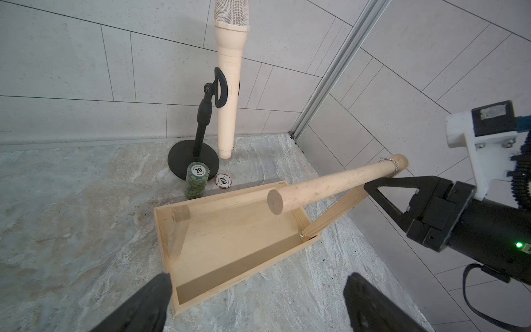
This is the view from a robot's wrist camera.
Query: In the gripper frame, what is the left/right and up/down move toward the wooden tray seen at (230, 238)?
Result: left: 5.1 centimetres, down: 17.0 centimetres
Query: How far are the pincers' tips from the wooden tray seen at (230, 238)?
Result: 26.6 centimetres
